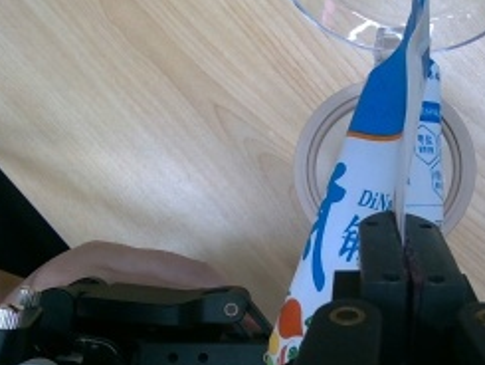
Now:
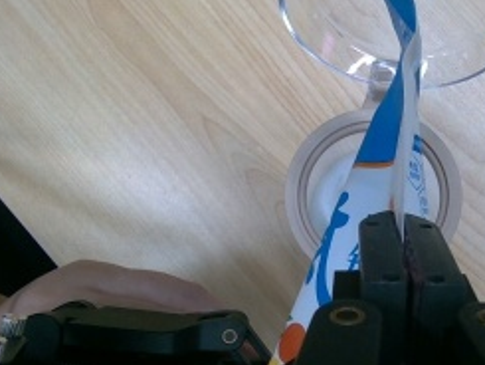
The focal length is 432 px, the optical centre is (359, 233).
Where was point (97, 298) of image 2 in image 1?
[108, 275]
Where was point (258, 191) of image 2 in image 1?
[271, 176]
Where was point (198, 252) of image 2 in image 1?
[215, 240]
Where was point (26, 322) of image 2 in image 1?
[42, 294]
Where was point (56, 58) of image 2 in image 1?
[70, 54]
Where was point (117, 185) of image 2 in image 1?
[133, 176]
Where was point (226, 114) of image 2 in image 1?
[237, 99]
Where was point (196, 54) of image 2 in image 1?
[205, 42]
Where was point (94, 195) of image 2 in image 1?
[111, 187]
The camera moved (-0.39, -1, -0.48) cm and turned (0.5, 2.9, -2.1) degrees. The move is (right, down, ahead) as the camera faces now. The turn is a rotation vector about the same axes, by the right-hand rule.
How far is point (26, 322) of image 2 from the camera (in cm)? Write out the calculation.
Match in image 1: (42, 294)
Lens distortion: small
Without the rotation = (42, 294) rotated by (-0.5, -2.9, 2.1) degrees = (4, 288)
Parallax in y = 288 - 322 = -34 px
Pixels from centre = 288 - 233 = 55 px
Depth = (focal length · move down - pixels from centre · move ahead) / parallax = (432 · (-1) - 55 · (-0.48)) / (-34) = (-432 - (-26.4)) / (-34) = -405.6 / (-34) = 11.9 cm
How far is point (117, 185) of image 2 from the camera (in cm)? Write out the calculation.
Match in image 1: (133, 176)
Lens distortion: small
Without the rotation = (133, 176) rotated by (-0.5, -2.9, 2.1) degrees = (107, 169)
Parallax in y = 169 - 185 = -16 px
Pixels from centre = 169 - 233 = -64 px
Depth = (focal length · move down - pixels from centre · move ahead) / parallax = (432 · (-1) - (-64) · (-0.48)) / (-16) = (-432 - 30.72) / (-16) = -462.72 / (-16) = 28.9 cm
